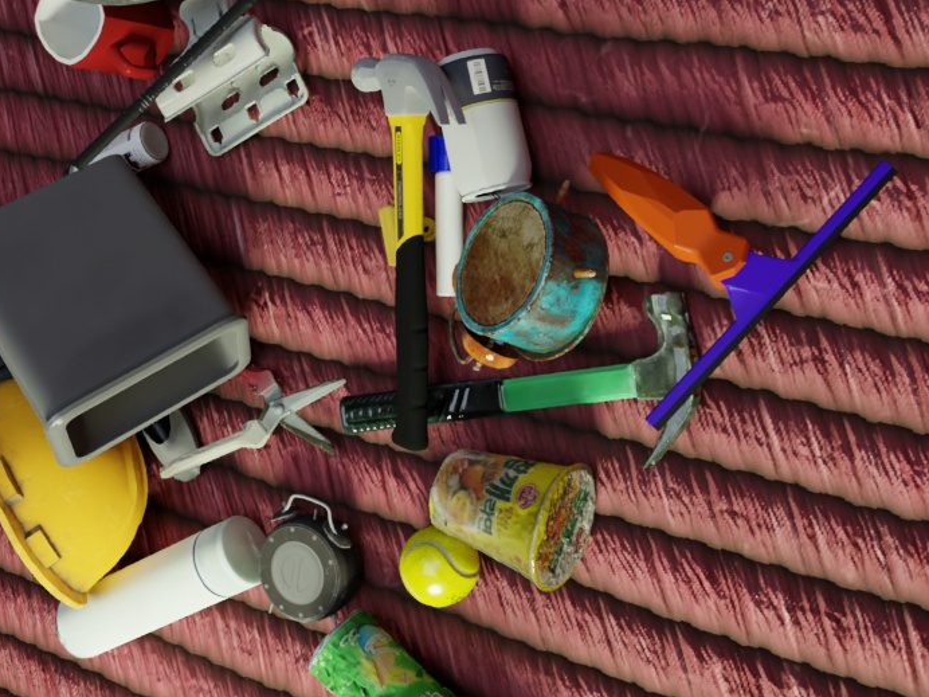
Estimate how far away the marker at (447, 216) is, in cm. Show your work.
Opposite edges: (442, 136), (452, 297)
Real span parallel to the image plane ~ 13.5 cm
Span in the image = sqrt((452 - 442)**2 + (297 - 136)**2) = 161 px
Focal length ~ 1230 px
Depth = focal length * real span / span in the image = 1230 * 13.5 / 161 = 103.1 cm
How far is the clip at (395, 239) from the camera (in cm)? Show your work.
Opposite edges: (391, 204), (391, 267)
Real span parallel to the image plane ~ 5.3 cm
Span in the image = 267 - 204 = 63 px
Depth = focal length * real span / span in the image = 1230 * 5.3 / 63 = 103.5 cm
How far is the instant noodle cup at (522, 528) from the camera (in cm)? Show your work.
Opposite edges: (429, 516), (594, 516)
Real span parallel to the image plane ~ 13.1 cm
Span in the image = 594 - 429 = 165 px
Depth = focal length * real span / span in the image = 1230 * 13.1 / 165 = 97.7 cm
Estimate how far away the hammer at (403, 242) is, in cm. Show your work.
Opposite edges: (380, 56), (426, 448)
Real span parallel to the image plane ~ 32.0 cm
Span in the image = sqrt((426 - 380)**2 + (448 - 56)**2) = 395 px
Depth = focal length * real span / span in the image = 1230 * 32.0 / 395 = 99.6 cm
